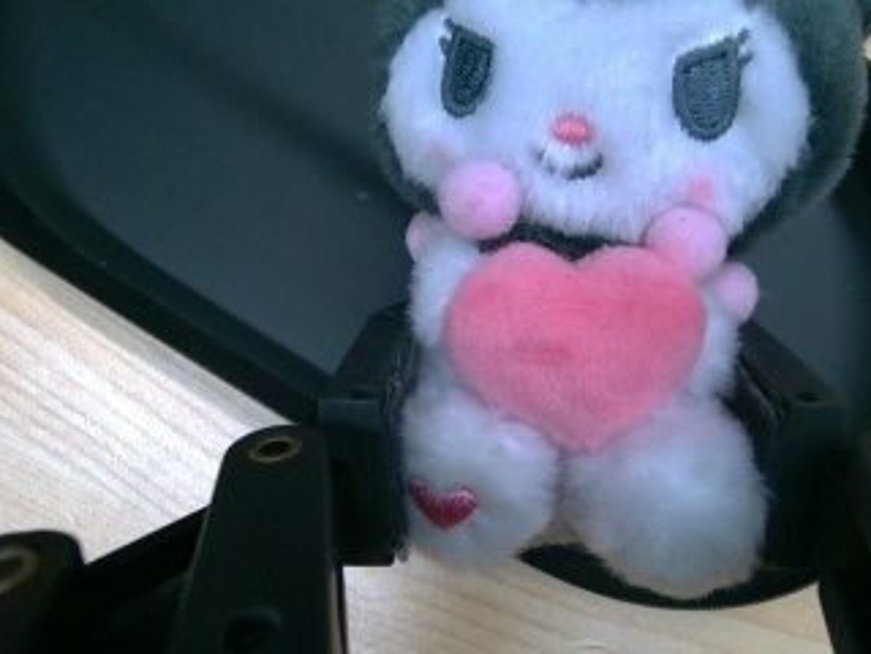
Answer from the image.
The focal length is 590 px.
Q: To end up at the black oval metal tray near (137,164), does the pink felt heart have to move farther from the camera or closer to it?
A: farther
Q: right or left: where does the pink felt heart have to go to get to the black oval metal tray near (137,164)?
A: left
Q: Moving the pink felt heart toward the black oval metal tray near (137,164): up or down, as seen in the picture?
A: up
Q: is a 1 centimetre opening between the fingers too small for the pink felt heart? Yes or no?
A: yes
